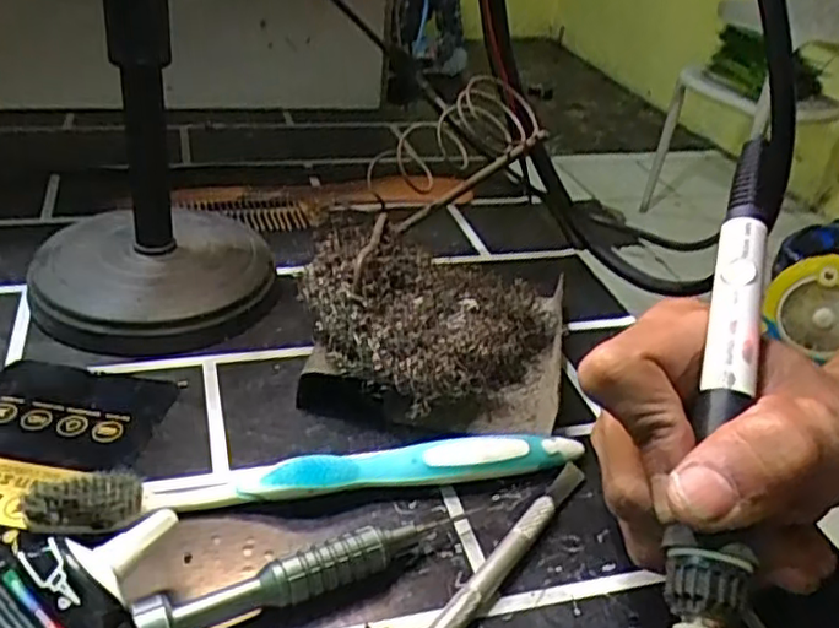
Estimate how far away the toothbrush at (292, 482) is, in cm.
27.0
